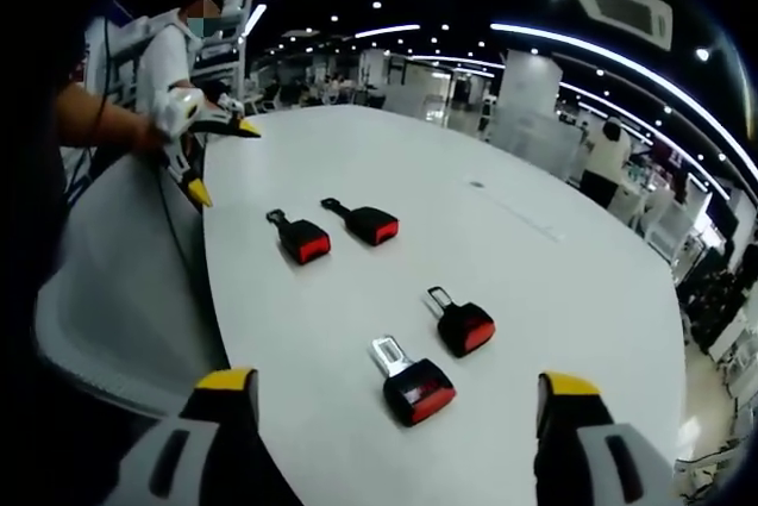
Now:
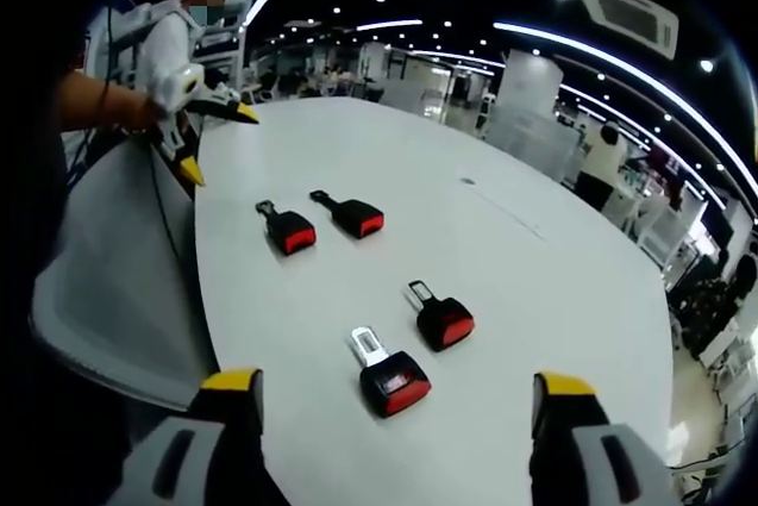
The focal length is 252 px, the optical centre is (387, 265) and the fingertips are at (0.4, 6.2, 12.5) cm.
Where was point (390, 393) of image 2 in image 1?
[415, 402]
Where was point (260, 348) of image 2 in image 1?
[274, 358]
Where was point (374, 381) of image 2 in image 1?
[399, 391]
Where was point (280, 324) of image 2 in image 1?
[297, 335]
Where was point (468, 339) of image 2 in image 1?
[489, 344]
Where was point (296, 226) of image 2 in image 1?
[310, 235]
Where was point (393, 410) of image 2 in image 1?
[418, 418]
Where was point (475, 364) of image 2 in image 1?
[497, 369]
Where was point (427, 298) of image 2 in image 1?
[447, 304]
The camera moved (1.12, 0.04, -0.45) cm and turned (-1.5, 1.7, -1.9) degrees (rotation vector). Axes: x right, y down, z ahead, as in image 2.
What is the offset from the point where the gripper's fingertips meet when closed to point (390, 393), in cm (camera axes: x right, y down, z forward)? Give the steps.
Same point in image 1: (415, 402)
Lens distortion: too large to triangulate
Depth by eye ≈ 18.4 cm
Right of the camera ≈ 0.2 cm
Down from the camera ≈ 10.3 cm
From the fingertips = (right, down, depth) - fingertips = (0.2, 10.3, 18.4) - (0.4, 6.2, 12.5) = (-0.2, 4.1, 5.9) cm
Between the fingers? no
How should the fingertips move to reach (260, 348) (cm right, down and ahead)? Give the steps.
Same point in image 1: (274, 358)
Lens distortion: too large to triangulate
Depth by eye ≈ 21.4 cm
Right of the camera ≈ -12.5 cm
Down from the camera ≈ 8.1 cm
From the fingertips = (right, down, depth) - fingertips = (-12.5, 8.1, 21.4) - (0.4, 6.2, 12.5) = (-12.9, 1.9, 8.9) cm
Between the fingers? no
